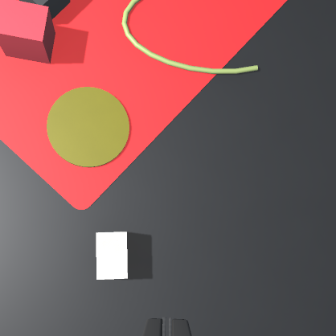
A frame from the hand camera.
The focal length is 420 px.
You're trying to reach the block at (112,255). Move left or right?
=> left
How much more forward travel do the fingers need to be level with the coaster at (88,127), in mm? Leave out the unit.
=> 332
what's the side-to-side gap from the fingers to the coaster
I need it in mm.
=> left 87
